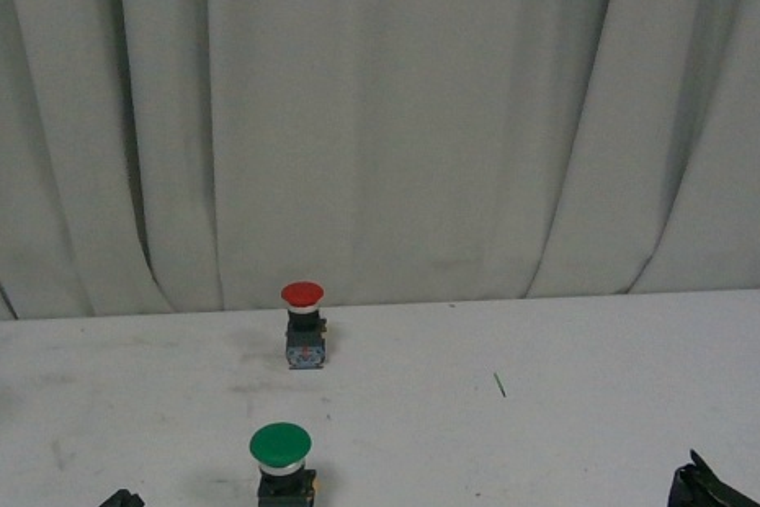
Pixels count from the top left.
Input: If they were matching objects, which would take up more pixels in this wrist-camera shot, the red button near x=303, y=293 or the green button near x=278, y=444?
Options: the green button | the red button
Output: the green button
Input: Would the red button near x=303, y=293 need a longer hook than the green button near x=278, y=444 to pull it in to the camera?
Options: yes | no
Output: yes
